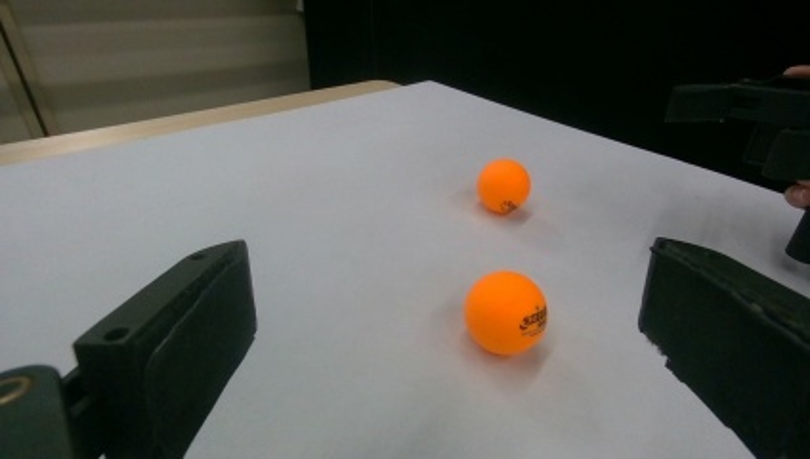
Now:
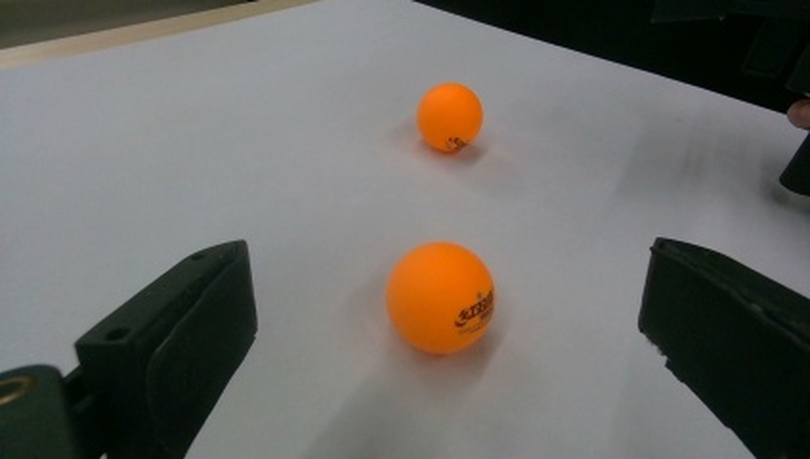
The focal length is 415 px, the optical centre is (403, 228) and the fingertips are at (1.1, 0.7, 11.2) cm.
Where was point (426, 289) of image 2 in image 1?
[498, 301]
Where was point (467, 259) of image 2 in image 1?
[527, 282]
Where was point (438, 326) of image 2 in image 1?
[507, 328]
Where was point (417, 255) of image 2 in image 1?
[490, 278]
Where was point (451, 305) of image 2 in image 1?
[517, 312]
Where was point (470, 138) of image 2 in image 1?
[520, 202]
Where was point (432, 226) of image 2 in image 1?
[491, 268]
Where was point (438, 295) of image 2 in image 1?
[507, 305]
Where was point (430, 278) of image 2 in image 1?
[501, 293]
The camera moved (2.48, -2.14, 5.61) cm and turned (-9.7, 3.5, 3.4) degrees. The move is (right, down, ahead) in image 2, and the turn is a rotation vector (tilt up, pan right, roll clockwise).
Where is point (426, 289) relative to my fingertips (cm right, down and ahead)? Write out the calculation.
Same point in image 1: (498, 301)
Lens distortion: small
Without the rotation = (498, 301) rotated by (9.7, -3.5, -3.4) degrees = (472, 225)
Shift in y = 225 - 289 = -64 px
Pixels from centre = 225 - 228 = -3 px
Depth = (focal length * move down - pixels from centre * move ahead) / shift = (415 * (-2.14) - (-3) * 5.61) / (-64) = (-888.1 - (-16.83)) / (-64) = -871.27 / (-64) = 13.6 cm
Right of the camera = (x - centre x) * depth / focal length = (426 - 403) * 13.6 / 415 = 0.8 cm
Down from the camera = (y - centre y) * depth / focal length = (289 - 228) * 13.6 / 415 = 2.0 cm
From the fingertips = (right, down, depth) - fingertips = (0.8, 2.0, 13.6) - (1.1, 0.7, 11.2) = (-0.3, 1.3, 2.4) cm
Would closing now pinch that exact spot? no
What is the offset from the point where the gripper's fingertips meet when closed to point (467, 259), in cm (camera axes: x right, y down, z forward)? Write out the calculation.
Same point in image 1: (527, 282)
Lens distortion: small
Without the rotation = (527, 282) rotated by (9.7, -3.5, -3.4) degrees = (500, 205)
Shift in y = 205 - 259 = -54 px
Pixels from centre = 205 - 228 = -23 px
Depth = (focal length * move down - pixels from centre * move ahead) / shift = (415 * (-2.14) - (-23) * 5.61) / (-54) = (-888.1 - (-129.03)) / (-54) = -759.07 / (-54) = 14.1 cm
Right of the camera = (x - centre x) * depth / focal length = (467 - 403) * 14.1 / 415 = 2.2 cm
Down from the camera = (y - centre y) * depth / focal length = (259 - 228) * 14.1 / 415 = 1.1 cm
From the fingertips = (right, down, depth) - fingertips = (2.2, 1.1, 14.1) - (1.1, 0.7, 11.2) = (1.1, 0.4, 2.9) cm
Would closing now pinch that exact spot? no
